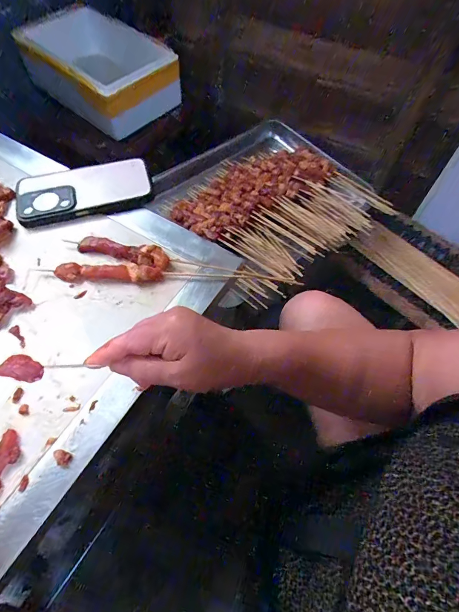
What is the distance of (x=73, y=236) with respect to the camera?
16.45 inches

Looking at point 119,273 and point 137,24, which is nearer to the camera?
point 119,273

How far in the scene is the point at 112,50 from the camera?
99.1 cm

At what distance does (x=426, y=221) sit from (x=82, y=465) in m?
0.84

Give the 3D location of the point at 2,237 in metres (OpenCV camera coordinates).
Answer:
(-0.272, -0.082, 0.408)

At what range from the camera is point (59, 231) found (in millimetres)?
422

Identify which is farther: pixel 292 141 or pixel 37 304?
pixel 292 141

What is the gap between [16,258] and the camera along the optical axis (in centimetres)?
40.2

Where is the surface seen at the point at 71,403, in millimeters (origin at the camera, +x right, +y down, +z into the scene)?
(-149, 92, 322)

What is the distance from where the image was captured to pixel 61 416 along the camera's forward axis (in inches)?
12.45

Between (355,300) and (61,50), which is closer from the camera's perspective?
(355,300)

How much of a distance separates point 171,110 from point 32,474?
852mm

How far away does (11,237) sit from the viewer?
0.41 m

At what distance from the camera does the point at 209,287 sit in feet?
1.28

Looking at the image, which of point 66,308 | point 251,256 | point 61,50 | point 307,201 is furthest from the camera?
point 61,50

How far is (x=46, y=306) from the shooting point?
14.66 inches

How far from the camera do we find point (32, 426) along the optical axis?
0.31m

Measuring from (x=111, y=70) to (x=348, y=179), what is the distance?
32.99 inches

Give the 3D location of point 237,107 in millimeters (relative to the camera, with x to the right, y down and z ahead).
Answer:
(18, -442, 758)

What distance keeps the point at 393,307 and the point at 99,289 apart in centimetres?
56.8

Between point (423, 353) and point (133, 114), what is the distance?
915mm

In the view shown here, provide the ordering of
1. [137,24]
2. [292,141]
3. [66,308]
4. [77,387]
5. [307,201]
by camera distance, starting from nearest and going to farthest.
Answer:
1. [77,387]
2. [66,308]
3. [307,201]
4. [292,141]
5. [137,24]

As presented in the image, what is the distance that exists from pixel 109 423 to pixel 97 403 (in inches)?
0.87
